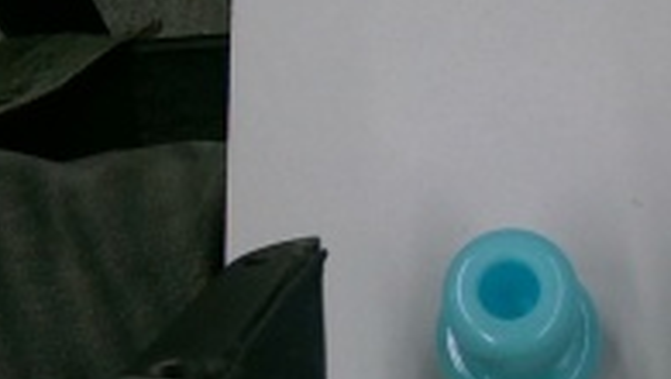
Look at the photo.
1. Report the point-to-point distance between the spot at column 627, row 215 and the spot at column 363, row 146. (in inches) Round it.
2in.
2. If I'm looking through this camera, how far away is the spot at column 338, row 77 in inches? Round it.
6in.
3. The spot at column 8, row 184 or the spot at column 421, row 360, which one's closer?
The spot at column 421, row 360.
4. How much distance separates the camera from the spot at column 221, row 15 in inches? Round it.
41in.
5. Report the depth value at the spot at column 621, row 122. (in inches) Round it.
5in.
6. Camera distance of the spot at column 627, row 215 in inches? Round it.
5in.
